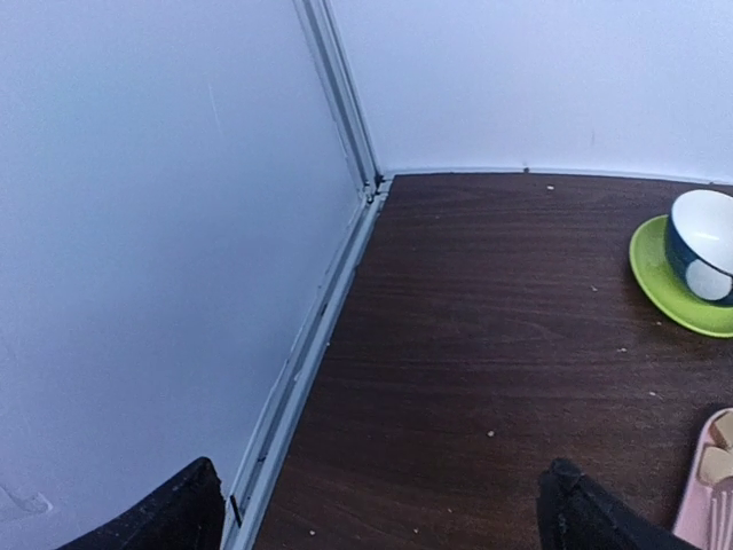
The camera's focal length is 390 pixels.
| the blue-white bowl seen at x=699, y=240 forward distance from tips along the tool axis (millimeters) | 211 |
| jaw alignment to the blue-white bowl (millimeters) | 304 to the right, 12 up |
